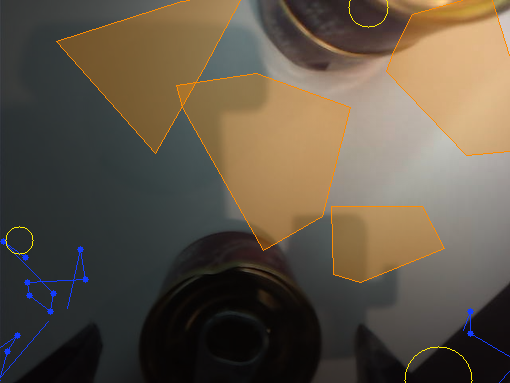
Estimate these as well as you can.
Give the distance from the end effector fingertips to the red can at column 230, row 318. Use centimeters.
1.2 centimeters
